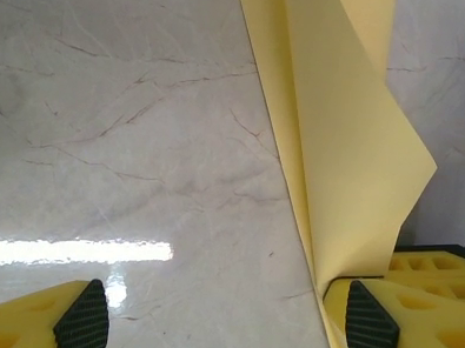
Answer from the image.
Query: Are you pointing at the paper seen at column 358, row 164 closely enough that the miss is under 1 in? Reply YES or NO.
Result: NO
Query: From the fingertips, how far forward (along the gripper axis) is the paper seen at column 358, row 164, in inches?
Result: 3.0 in in the pointing direction.
